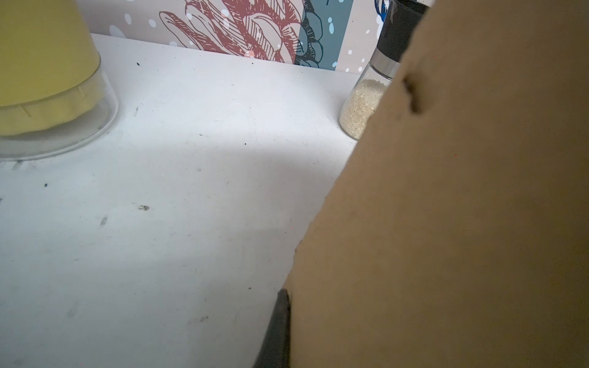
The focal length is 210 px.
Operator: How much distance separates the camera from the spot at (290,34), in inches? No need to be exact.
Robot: About 14 inches
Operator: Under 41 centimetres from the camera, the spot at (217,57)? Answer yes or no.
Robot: Yes
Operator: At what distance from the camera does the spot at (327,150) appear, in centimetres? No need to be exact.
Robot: About 24 centimetres
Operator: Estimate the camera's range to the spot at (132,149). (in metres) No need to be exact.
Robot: About 0.18 metres
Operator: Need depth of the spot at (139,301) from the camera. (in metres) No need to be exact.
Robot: About 0.12 metres
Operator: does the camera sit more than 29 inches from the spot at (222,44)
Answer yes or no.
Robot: No
